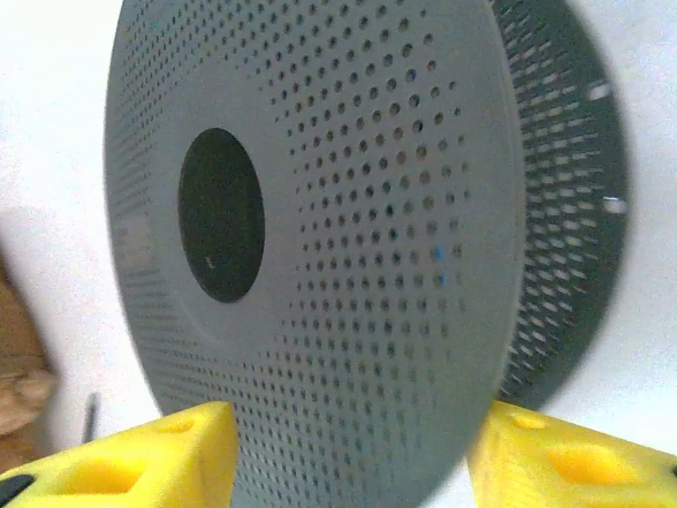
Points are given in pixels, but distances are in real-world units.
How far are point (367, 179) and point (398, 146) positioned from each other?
0.011m

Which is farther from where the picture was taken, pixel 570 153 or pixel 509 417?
pixel 570 153

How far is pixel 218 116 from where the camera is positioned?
0.138 metres

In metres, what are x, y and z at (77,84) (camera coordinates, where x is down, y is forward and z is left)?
(-0.125, 0.334, 0.193)

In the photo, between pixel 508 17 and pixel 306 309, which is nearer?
pixel 306 309

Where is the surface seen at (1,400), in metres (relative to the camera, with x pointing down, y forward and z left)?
(0.119, 0.366, 0.274)

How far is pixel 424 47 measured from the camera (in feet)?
0.353

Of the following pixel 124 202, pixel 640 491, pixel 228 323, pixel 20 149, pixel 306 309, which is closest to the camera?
pixel 640 491

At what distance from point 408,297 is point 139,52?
0.136 m

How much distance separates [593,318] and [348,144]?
0.387 feet

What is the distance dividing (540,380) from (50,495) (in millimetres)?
162

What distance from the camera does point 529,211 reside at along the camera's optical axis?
0.168 meters

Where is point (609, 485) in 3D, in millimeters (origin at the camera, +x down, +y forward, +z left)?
(31, 60, -37)

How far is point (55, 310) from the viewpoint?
1.298ft

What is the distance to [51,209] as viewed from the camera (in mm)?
380

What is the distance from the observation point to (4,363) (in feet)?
1.233

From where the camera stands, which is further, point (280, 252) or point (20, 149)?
point (20, 149)

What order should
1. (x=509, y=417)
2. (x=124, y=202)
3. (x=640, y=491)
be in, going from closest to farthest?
(x=640, y=491)
(x=509, y=417)
(x=124, y=202)

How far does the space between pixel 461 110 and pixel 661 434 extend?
146mm

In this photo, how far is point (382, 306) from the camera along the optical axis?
0.322 ft

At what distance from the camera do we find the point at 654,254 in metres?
0.148

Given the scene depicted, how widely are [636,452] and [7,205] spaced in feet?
1.683

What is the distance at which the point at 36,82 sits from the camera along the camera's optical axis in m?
0.368
